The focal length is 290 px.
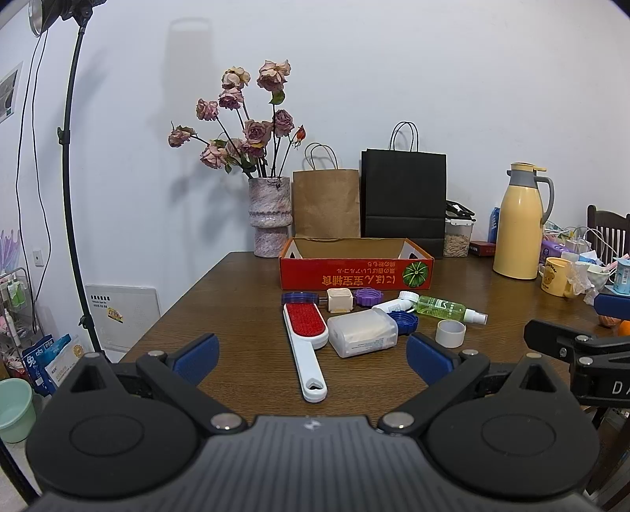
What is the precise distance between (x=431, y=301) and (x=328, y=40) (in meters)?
0.89

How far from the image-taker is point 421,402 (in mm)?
66

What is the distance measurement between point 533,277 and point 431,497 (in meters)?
0.85

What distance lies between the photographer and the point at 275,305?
550mm

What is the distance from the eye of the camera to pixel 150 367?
0.261 ft

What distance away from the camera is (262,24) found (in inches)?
30.21

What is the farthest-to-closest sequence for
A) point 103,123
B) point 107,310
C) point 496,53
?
point 107,310
point 103,123
point 496,53

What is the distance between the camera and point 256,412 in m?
0.28

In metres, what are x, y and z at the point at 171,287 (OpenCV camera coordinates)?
(-0.549, 0.096, 1.042)

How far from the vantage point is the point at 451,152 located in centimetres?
88.7

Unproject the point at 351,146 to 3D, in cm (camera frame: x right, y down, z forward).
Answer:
(12.1, -37.6, 89.6)

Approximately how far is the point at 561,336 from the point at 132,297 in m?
1.29

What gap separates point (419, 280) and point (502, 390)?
569mm

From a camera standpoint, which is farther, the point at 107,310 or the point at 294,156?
the point at 107,310

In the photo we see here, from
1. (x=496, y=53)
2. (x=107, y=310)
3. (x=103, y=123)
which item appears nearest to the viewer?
(x=496, y=53)

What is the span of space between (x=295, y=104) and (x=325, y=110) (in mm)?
99

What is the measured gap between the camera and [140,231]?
3.226ft

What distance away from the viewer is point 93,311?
1.07m

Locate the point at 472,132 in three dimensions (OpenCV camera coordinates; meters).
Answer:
(0.566, -0.462, 0.863)

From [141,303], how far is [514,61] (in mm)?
1829

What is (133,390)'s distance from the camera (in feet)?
0.26

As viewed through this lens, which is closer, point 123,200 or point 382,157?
point 382,157

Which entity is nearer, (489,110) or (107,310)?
(489,110)
